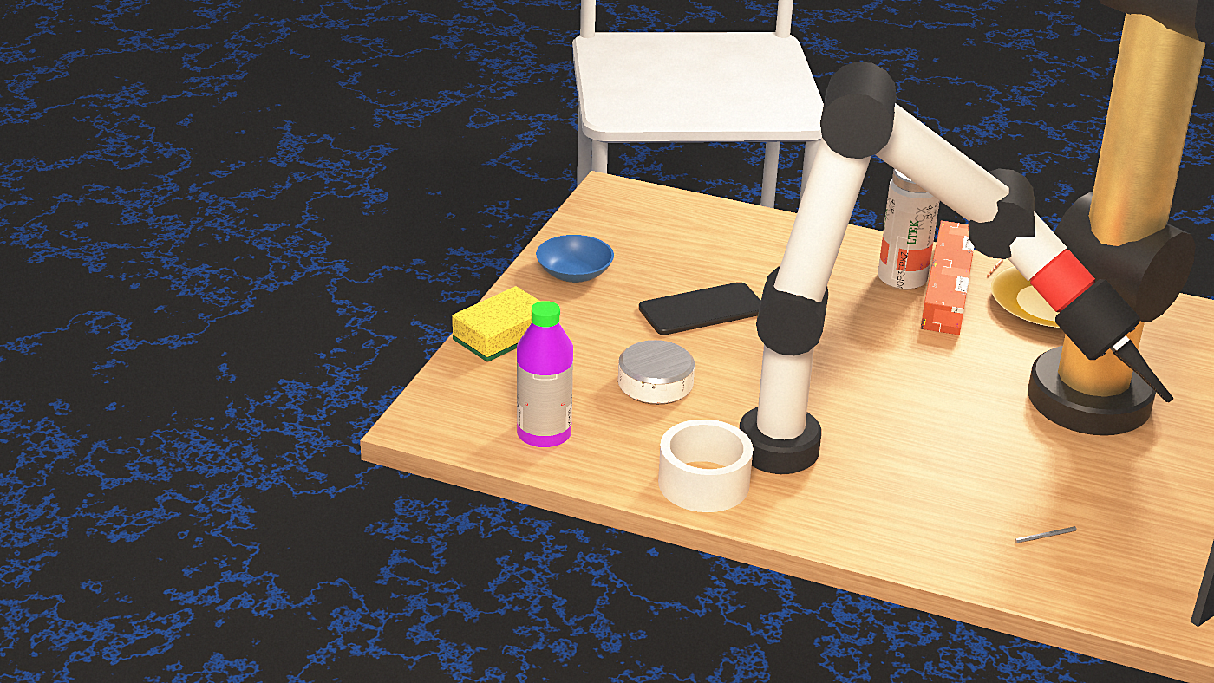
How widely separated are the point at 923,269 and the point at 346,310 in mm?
1530

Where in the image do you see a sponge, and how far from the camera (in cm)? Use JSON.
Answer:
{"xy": [494, 323], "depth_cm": 200.9}

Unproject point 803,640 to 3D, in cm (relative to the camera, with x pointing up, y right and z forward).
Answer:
(-45.3, 29.7, 265.8)

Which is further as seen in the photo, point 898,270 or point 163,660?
point 163,660

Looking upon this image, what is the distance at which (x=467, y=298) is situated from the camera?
3441mm

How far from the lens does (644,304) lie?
2102mm

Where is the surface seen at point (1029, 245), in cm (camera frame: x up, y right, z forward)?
(9.6, 42.5, 176.7)

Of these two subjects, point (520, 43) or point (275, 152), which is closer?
point (275, 152)

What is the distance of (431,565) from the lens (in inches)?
109.36

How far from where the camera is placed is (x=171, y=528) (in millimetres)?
2835

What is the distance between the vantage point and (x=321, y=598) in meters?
2.71

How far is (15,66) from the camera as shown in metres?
4.26

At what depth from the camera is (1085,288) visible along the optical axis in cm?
175.6

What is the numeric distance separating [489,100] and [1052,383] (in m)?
2.45

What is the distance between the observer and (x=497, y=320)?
201.5 centimetres

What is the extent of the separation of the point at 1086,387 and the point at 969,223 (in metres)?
0.28

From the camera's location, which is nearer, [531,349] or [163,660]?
[531,349]

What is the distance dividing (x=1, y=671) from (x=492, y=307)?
104.8cm
